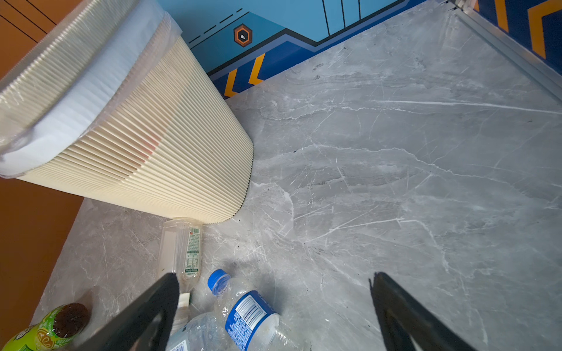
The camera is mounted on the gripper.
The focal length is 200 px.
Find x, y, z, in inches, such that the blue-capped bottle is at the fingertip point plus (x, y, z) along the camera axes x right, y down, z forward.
(-0.8, 4.8, 5.3)
